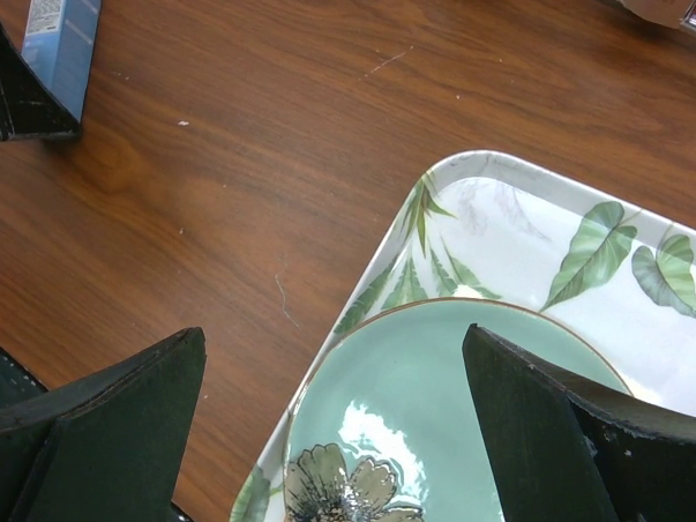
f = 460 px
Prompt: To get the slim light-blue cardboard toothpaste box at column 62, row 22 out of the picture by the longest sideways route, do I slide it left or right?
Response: right

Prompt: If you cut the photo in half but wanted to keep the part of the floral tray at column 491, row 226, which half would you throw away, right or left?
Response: left

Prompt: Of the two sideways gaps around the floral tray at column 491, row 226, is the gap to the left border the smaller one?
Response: no

